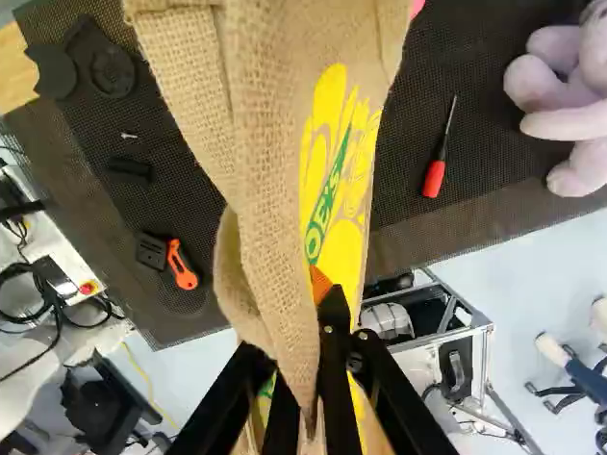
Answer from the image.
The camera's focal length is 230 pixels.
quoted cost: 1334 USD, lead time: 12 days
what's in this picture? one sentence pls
A wrist-camera view of a black gripper with a burlap sack printed in yellow and green, above a dark mat with some tools and a plush toy, with lab equipment on the floor around it.
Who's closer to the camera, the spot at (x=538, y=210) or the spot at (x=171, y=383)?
spot at (x=538, y=210)
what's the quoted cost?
1334 USD
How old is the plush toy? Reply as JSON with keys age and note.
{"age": null, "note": "can't tell the toy's age from a photo"}
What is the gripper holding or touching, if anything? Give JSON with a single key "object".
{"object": "burlap sack"}
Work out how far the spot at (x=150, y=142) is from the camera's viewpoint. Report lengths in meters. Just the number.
0.388
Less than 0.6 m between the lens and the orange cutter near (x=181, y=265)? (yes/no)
yes
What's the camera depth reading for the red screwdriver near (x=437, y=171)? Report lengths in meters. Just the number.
0.397
